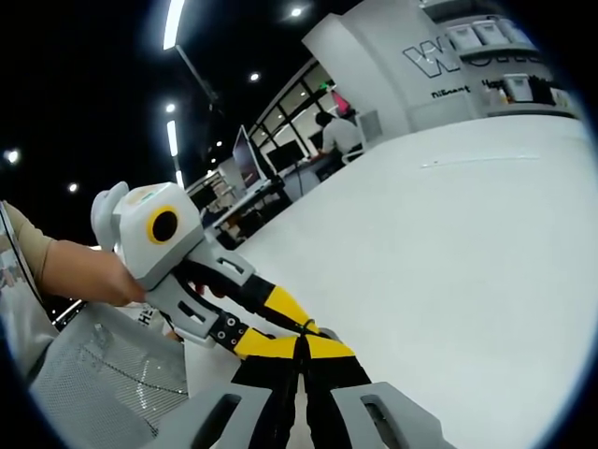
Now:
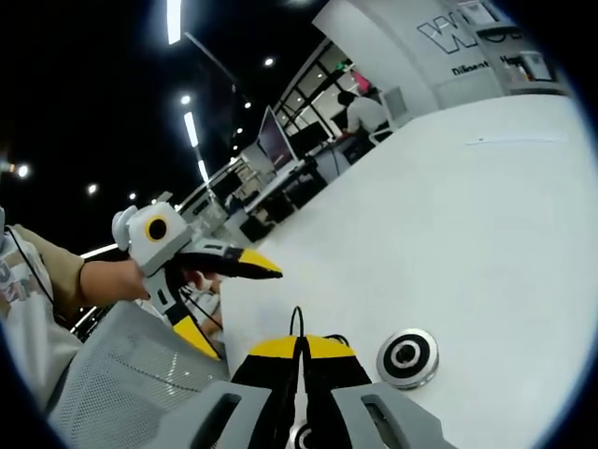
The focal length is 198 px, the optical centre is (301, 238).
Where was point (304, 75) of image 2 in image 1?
[287, 92]
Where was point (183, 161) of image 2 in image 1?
[162, 169]
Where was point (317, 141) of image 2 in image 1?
[291, 160]
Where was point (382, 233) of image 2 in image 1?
[324, 249]
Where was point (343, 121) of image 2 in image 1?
[319, 141]
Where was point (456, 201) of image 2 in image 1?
[395, 221]
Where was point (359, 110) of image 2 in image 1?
[335, 131]
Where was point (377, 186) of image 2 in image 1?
[331, 207]
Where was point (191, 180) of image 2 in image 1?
hidden
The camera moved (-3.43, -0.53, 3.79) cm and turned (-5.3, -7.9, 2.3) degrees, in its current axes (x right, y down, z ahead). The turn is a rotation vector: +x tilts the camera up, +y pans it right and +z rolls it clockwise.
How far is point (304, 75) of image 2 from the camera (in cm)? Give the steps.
Match in image 1: (287, 92)
Lens distortion: too large to triangulate
Depth by eye ≈ 269.5 cm
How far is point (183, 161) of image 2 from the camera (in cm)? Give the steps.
Match in image 1: (162, 169)
Lens distortion: too large to triangulate
Depth by eye ≈ 311.1 cm
